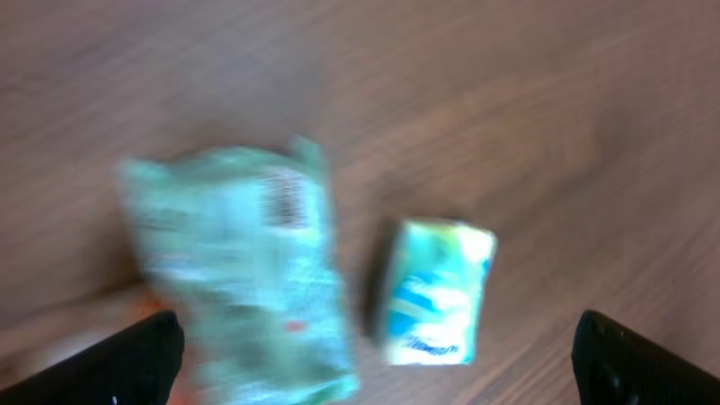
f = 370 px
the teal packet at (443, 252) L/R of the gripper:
right
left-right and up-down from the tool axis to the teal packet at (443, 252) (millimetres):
41 to the right, 28 down
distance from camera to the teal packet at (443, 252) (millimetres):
179
